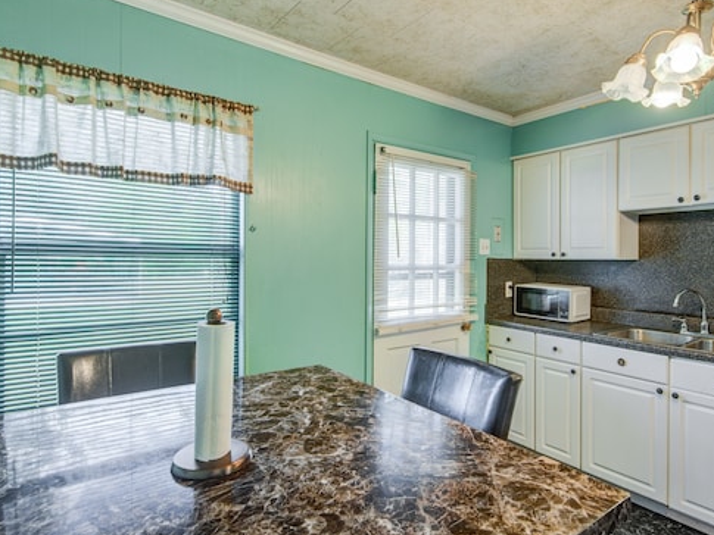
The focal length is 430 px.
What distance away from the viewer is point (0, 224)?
176cm

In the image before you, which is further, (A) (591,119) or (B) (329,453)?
(A) (591,119)

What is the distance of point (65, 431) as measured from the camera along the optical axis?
1182 millimetres

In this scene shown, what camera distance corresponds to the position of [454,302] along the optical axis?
3.09m

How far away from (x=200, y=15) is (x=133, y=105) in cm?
56

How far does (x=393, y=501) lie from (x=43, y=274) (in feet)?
5.74

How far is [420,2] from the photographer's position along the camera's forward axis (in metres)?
1.91

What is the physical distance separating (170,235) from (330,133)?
1.06 metres

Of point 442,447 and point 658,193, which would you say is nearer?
point 442,447

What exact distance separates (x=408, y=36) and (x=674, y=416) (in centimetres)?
238

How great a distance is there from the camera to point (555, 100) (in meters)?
3.01

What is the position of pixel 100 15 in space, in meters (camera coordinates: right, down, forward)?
(-1.09, -1.08, 1.90)

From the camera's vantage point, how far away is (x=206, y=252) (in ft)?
7.22

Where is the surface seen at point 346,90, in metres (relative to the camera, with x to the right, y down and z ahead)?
(-0.05, -1.07, 2.58)

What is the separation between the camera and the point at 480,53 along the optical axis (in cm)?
236

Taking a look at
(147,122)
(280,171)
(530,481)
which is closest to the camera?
(530,481)

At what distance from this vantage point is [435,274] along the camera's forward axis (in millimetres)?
2996

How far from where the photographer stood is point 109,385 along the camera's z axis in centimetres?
160

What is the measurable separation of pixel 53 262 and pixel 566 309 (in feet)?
9.64

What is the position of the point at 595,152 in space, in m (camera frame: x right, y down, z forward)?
(1.62, -0.78, 2.80)

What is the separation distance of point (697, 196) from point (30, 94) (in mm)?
3254

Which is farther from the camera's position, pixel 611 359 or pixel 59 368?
pixel 611 359

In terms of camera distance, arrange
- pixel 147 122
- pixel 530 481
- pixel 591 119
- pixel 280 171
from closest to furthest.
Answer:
pixel 530 481, pixel 147 122, pixel 280 171, pixel 591 119
